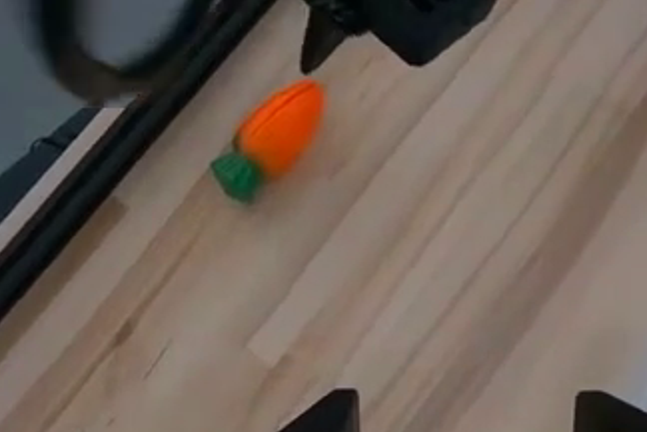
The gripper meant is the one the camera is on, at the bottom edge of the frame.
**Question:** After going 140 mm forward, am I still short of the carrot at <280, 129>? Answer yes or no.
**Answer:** yes

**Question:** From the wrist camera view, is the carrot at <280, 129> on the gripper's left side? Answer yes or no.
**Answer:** yes

